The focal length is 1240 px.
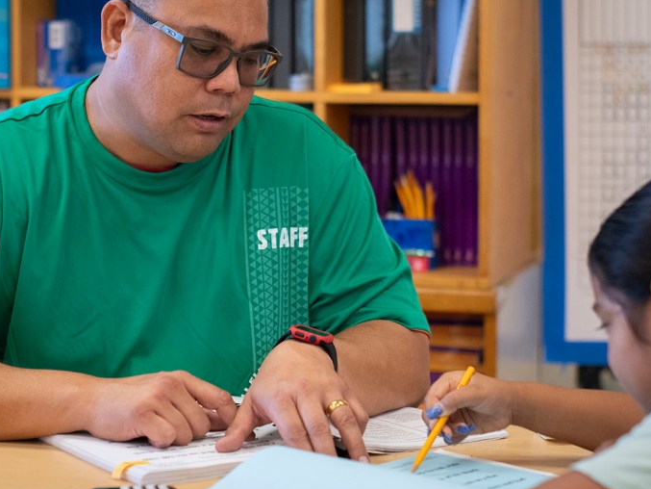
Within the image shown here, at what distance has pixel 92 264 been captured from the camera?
5.74ft

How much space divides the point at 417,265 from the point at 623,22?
2.45 feet

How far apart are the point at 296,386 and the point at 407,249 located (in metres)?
1.59

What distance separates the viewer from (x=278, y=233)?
72.5 inches

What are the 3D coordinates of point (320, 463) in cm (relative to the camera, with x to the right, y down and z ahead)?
(-1, 22, 126)

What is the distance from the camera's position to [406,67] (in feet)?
9.92

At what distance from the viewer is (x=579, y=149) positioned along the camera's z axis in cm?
291

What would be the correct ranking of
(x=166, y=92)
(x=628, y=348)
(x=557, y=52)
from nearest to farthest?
1. (x=628, y=348)
2. (x=166, y=92)
3. (x=557, y=52)

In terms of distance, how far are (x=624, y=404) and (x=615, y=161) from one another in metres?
1.50

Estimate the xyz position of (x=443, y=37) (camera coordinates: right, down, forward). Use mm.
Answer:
(286, -502, 2985)

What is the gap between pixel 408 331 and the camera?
180cm

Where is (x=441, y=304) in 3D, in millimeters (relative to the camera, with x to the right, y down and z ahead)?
(270, 139, 2887)

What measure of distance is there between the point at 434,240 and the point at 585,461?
6.41ft

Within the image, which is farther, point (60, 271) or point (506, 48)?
point (506, 48)

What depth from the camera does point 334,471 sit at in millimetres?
1239

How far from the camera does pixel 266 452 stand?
1311mm

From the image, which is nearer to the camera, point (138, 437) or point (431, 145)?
point (138, 437)

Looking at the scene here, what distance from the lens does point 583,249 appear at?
2.93 metres

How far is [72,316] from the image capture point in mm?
1748

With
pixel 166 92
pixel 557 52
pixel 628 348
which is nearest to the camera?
pixel 628 348

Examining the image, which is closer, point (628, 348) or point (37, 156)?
point (628, 348)

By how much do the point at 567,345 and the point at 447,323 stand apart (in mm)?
286

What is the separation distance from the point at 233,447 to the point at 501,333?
1609mm
